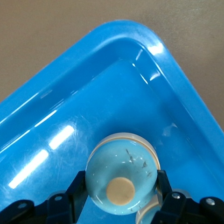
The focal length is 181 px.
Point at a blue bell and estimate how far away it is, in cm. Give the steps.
Position in the image: (122, 173)
Endpoints: (113, 213), (130, 133)
Apparent span = √((130 − 113)² + (213 − 133)²) = 82 px
Real span ≈ 6.3 cm
Distance from the camera = focal length × real span / apparent span = 181 × 6.3 / 82 = 13.9 cm
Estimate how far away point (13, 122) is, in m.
0.148
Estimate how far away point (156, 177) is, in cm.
13.6
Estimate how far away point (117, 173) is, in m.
0.127
